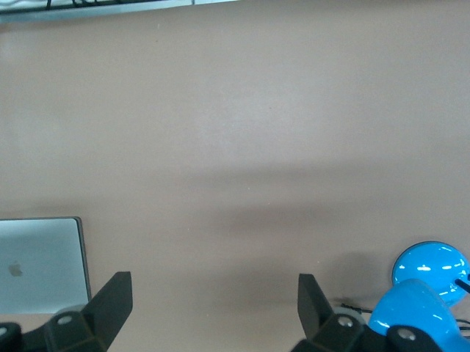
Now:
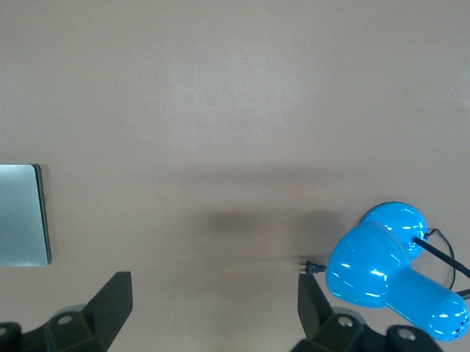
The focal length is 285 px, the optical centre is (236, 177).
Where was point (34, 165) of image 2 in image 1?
[76, 218]
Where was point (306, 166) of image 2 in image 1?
[336, 209]
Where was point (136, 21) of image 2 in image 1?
[166, 81]
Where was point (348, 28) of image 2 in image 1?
[370, 73]
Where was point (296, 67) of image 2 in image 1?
[320, 113]
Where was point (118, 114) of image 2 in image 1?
[151, 167]
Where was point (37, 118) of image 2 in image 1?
[77, 174]
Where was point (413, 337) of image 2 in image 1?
on the gripper
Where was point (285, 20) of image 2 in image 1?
[307, 69]
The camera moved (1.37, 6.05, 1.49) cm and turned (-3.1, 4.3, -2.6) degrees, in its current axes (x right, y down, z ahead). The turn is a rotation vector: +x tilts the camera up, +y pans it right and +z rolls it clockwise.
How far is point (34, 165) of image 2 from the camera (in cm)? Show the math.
In image 1: (76, 218)
Lens distortion: small
Without the rotation = (76, 218) rotated by (3.1, -4.3, 2.6) degrees = (46, 196)
Shift in y = 196 − 165 = 31 px
Pixels from centre = 196 − 177 = 19 px
Depth = (focal length × move down − pixels from centre × move ahead) / shift = (285 × 6.05 − 19 × 1.49) / 31 = (1724.25 − 28.31) / 31 = 1695.94 / 31 = 54.7 cm
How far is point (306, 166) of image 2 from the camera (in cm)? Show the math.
In image 1: (336, 209)
Lens distortion: small
Without the rotation = (336, 209) rotated by (3.1, -4.3, 2.6) degrees = (311, 197)
Shift in y = 197 − 166 = 31 px
Pixels from centre = 197 − 177 = 20 px
Depth = (focal length × move down − pixels from centre × move ahead) / shift = (285 × 6.05 − 20 × 1.49) / 31 = (1724.25 − 29.8) / 31 = 1694.45 / 31 = 54.7 cm
